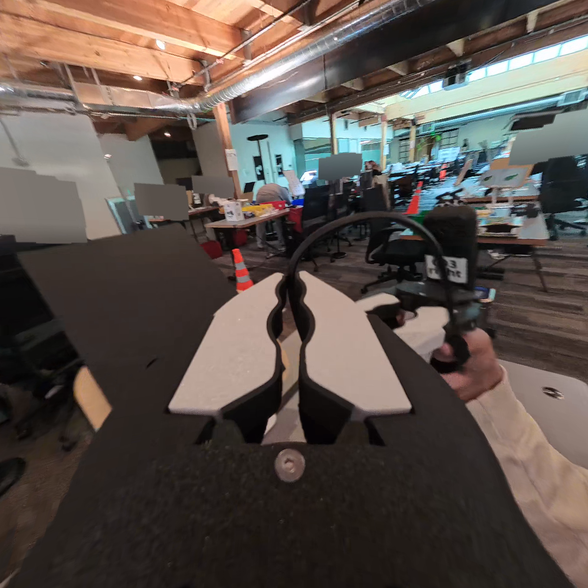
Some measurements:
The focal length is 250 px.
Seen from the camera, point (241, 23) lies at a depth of 392 cm.
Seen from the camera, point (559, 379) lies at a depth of 59 cm.
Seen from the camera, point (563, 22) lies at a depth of 406 cm.
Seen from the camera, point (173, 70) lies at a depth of 453 cm.
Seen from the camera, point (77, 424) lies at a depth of 151 cm.
